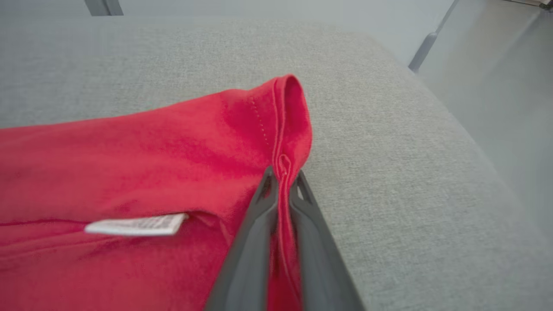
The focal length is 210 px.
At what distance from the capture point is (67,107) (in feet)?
0.51

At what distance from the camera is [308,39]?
280 millimetres

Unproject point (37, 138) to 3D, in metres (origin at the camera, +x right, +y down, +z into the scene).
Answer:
(-0.137, -0.009, 0.116)

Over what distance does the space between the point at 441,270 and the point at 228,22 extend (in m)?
0.34

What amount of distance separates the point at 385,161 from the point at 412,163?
0.02m

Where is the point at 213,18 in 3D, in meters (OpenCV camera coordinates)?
(-0.085, -0.186, 0.288)

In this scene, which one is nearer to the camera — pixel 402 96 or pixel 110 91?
pixel 110 91

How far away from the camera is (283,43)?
262 mm

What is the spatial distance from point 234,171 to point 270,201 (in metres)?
0.04

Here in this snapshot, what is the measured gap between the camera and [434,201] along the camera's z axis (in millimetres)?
152

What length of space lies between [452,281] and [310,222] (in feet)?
0.38

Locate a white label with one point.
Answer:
(136, 224)

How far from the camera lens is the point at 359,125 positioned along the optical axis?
0.615ft

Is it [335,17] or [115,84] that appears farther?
[335,17]

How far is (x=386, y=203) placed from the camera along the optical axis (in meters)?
0.14

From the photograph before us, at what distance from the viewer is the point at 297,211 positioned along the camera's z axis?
0.08m

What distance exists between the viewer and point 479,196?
6.38 inches

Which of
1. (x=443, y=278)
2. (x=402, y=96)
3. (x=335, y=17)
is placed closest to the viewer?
(x=443, y=278)
